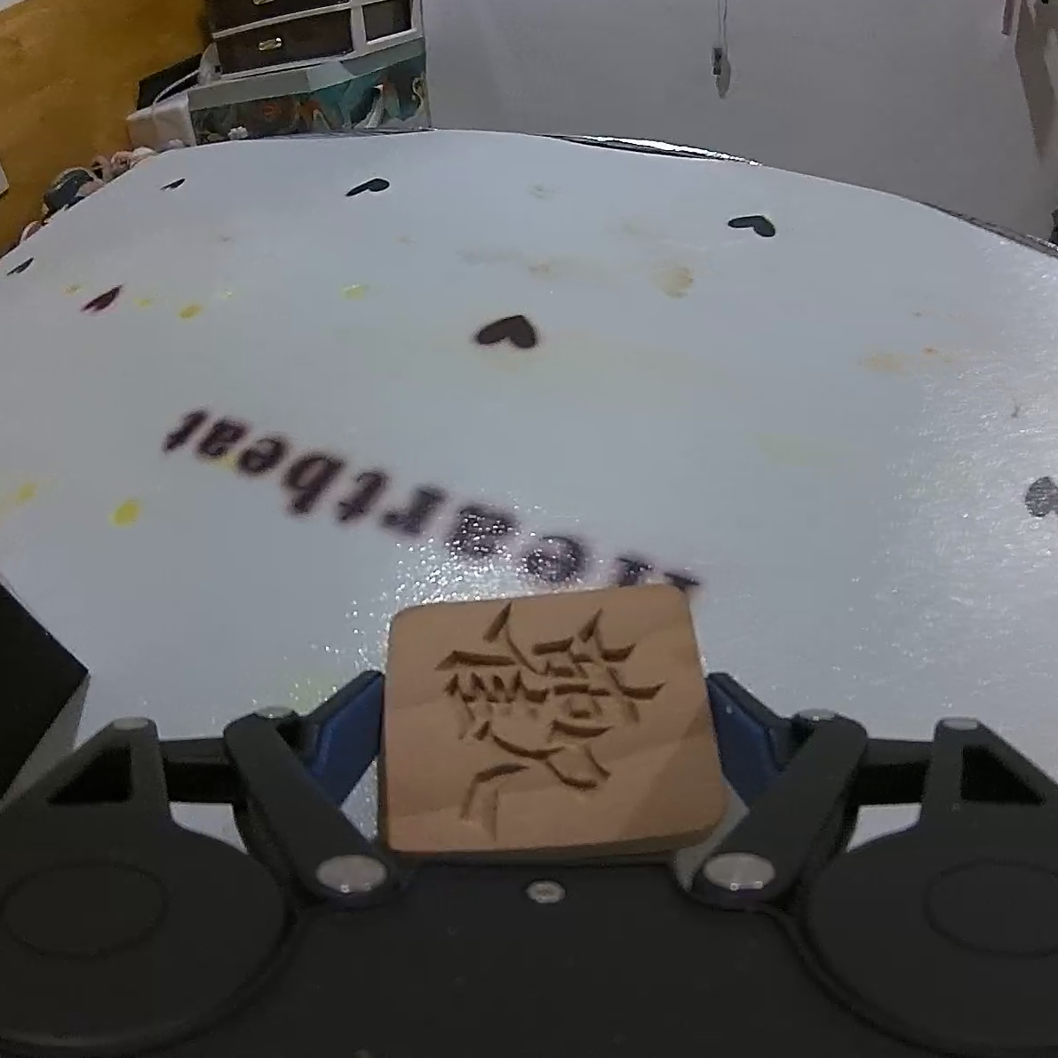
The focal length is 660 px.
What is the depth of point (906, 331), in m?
0.268
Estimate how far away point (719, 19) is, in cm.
77.4
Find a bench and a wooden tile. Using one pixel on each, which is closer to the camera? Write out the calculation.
Bench: at (802, 401), depth: about 23.8 cm
Wooden tile: at (547, 724), depth: about 12.4 cm
Compare the depths: 12.4 < 23.8
Closer: wooden tile
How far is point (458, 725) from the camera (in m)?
0.124
